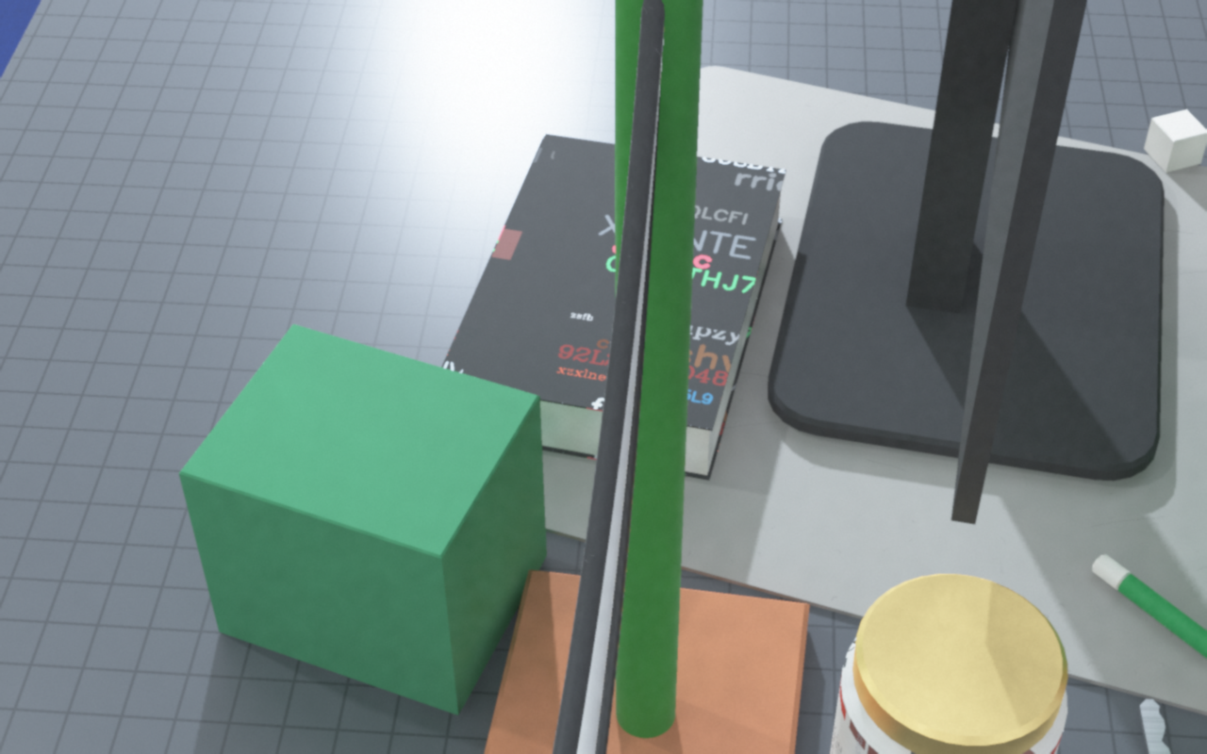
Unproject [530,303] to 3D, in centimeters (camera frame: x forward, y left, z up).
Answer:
(81.4, 3.2, 3.2)

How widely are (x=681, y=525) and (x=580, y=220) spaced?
0.930ft

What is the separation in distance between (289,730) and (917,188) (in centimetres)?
41.2

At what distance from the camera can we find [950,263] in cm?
82.1

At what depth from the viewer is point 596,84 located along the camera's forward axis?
38.82 inches

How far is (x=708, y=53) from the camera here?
1.006 m

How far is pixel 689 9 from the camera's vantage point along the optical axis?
1.491ft

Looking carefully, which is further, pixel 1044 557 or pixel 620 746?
pixel 1044 557

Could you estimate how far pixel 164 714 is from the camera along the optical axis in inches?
27.67

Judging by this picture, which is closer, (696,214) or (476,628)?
(476,628)

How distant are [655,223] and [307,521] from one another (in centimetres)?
21.3

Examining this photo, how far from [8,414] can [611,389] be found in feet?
1.454

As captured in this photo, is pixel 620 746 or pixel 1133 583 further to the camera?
pixel 1133 583

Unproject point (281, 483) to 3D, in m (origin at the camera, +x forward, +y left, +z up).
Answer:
(0.658, 0.115, -0.038)

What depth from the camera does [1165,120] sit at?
92.4 centimetres

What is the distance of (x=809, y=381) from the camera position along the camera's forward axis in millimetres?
810

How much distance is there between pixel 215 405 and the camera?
2.686ft
